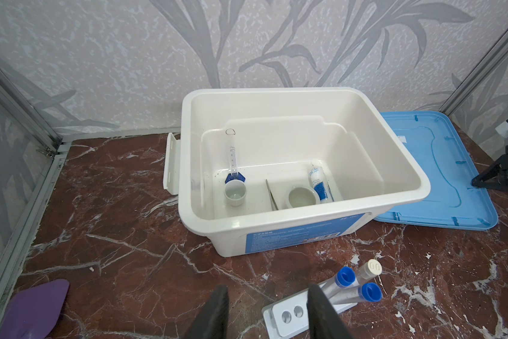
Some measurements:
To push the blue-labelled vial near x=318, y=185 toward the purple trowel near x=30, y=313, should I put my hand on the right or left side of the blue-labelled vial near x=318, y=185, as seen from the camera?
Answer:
right
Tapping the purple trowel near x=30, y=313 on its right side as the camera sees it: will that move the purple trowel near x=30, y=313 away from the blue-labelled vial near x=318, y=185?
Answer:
yes
